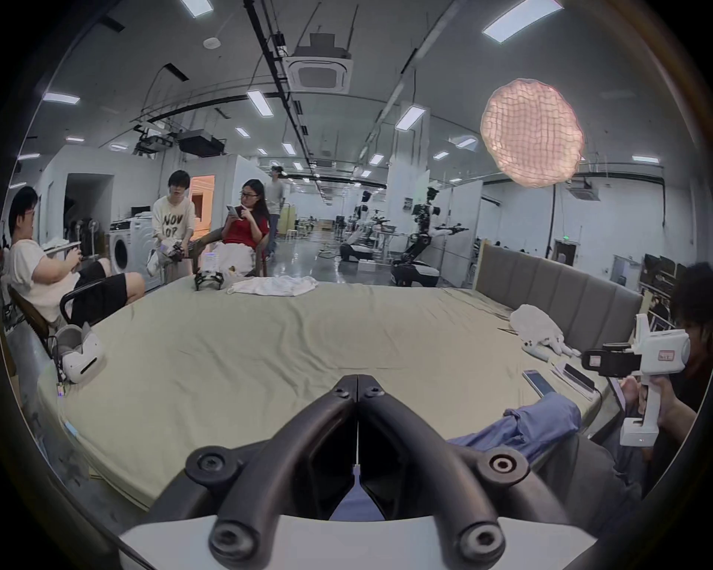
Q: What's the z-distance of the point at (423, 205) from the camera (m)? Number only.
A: 2.79
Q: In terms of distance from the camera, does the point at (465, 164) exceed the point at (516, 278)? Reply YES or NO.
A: YES.
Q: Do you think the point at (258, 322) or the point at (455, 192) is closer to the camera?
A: point at (258, 322)
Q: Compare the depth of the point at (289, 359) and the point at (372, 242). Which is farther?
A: point at (372, 242)
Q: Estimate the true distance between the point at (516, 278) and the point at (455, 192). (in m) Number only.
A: 2.89
